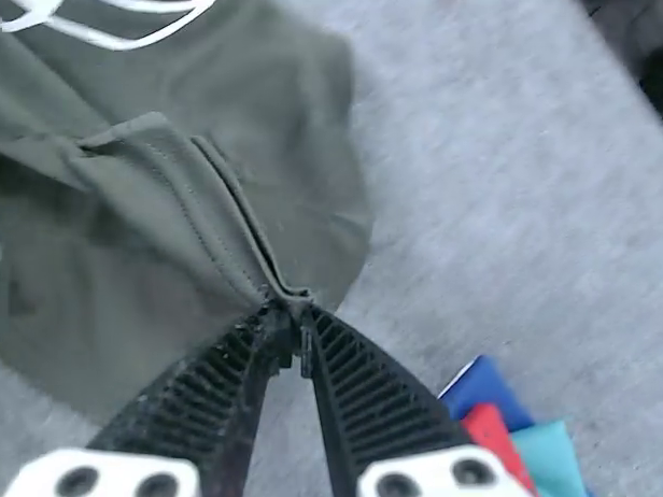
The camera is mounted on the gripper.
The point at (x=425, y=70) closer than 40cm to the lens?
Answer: yes
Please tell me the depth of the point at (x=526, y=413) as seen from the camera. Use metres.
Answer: 0.270m
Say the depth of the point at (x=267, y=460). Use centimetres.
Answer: 27.1cm
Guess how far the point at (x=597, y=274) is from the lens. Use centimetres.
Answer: 30.6cm
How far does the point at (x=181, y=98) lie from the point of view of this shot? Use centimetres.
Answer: 24.6cm
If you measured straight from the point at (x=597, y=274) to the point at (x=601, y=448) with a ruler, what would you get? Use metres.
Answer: 0.106m
